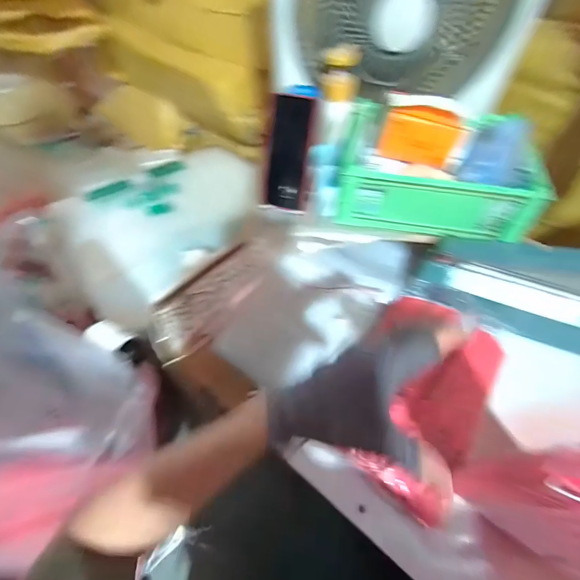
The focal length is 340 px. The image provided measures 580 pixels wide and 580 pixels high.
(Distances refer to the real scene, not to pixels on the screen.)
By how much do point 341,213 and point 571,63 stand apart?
0.59 m

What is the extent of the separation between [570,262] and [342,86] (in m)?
0.45

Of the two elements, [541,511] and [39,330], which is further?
[39,330]

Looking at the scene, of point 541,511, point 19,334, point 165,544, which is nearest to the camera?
point 541,511

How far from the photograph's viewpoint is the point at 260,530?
0.44 metres

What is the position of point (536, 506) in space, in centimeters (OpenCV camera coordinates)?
(26.1, 22.9, 35.8)

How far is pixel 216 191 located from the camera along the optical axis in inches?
35.77

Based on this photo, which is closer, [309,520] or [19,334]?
[309,520]

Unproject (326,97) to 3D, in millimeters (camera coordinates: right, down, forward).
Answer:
(61, -316, 556)

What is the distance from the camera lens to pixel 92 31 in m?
1.07

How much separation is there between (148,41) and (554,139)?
1.21 meters

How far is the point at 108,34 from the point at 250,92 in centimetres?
56.7

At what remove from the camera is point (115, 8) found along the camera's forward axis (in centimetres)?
103.9

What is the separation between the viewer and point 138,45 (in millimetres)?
1126

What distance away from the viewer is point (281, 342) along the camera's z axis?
0.67 m

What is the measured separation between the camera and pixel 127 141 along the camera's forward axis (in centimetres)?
154.5

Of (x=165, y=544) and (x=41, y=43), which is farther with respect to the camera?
(x=41, y=43)

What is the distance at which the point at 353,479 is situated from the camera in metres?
0.43

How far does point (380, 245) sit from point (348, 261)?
6.7 centimetres

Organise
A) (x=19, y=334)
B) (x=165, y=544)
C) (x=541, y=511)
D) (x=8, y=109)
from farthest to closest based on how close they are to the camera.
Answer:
(x=8, y=109)
(x=165, y=544)
(x=19, y=334)
(x=541, y=511)

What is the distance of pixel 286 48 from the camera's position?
57.1 cm

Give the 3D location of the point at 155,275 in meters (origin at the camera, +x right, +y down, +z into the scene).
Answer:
(-0.335, -0.037, 0.846)

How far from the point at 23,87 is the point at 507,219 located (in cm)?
153.1
